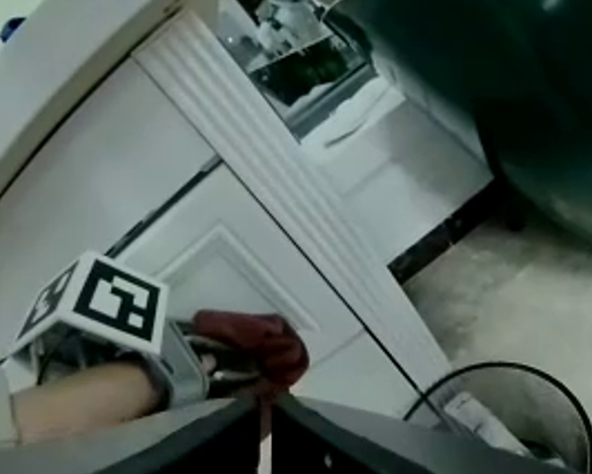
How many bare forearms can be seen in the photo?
There is one bare forearm in view.
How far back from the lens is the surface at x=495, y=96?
33.6 centimetres
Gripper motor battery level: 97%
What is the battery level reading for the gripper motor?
97%
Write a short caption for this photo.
Wiping furniture with a hand-held gripper
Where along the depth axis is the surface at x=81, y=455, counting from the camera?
6.1 centimetres
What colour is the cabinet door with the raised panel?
The cabinet door is white.
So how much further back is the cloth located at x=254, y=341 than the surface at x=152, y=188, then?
6.1 centimetres
